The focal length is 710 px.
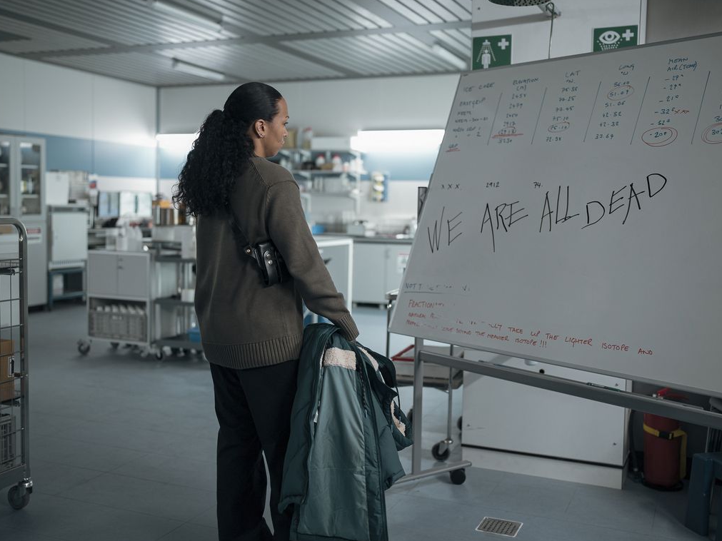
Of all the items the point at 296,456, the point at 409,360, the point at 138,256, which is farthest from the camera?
the point at 138,256

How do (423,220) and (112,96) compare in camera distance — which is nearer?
(423,220)

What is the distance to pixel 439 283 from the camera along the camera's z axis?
8.70 ft

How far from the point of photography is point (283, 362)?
82.9 inches

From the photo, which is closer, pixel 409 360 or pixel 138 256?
pixel 409 360

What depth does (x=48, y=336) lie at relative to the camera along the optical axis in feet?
21.5

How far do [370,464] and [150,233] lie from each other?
7.84 meters

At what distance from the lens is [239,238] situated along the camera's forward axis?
82.1 inches

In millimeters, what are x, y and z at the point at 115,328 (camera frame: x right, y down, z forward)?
(-2015, 477, 5783)

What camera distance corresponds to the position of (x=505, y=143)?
2652mm

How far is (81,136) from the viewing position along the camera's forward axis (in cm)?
926

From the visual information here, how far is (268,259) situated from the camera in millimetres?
2016

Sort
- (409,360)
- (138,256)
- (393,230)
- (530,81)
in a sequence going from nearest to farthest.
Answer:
(530,81) → (409,360) → (138,256) → (393,230)

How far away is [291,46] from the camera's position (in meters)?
7.78

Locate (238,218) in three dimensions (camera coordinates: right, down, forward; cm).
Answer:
(-36, -15, 207)

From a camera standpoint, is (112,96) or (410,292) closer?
(410,292)

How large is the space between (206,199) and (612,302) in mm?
1277

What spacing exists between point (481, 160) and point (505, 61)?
851 mm

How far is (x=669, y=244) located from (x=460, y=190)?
84 centimetres

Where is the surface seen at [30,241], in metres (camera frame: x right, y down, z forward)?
(-3.64, -0.32, 7.74)

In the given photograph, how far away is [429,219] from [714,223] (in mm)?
1043

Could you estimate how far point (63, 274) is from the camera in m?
8.73

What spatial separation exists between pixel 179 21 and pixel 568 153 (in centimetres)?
533
